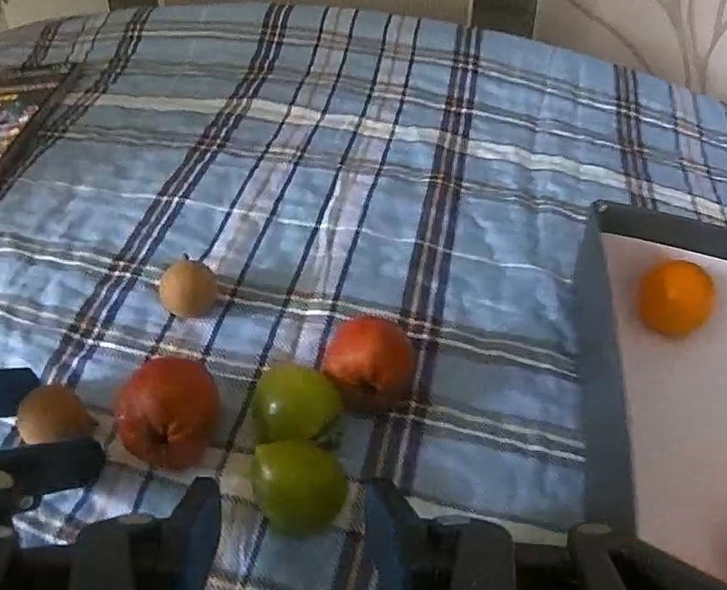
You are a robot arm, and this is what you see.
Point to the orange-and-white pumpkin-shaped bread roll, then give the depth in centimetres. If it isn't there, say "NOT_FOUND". NOT_FOUND
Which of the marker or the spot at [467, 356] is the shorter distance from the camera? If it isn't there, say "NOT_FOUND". NOT_FOUND
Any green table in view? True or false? False
Is there a grey box in this image? True or false? True
